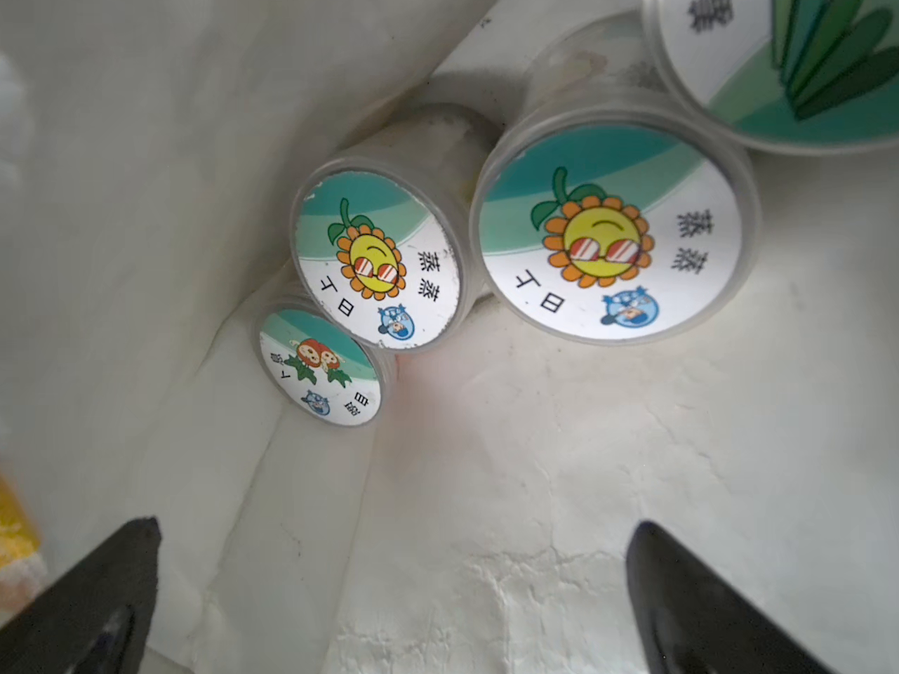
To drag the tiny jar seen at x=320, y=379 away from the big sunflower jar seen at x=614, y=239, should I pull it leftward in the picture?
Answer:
Yes.
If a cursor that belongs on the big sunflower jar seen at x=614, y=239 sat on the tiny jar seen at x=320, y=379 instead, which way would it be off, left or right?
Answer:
Left.
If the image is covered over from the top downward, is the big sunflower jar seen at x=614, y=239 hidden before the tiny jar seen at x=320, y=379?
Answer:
Yes.
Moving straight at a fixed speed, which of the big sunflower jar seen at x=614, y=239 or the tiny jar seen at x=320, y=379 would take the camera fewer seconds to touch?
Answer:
The big sunflower jar.
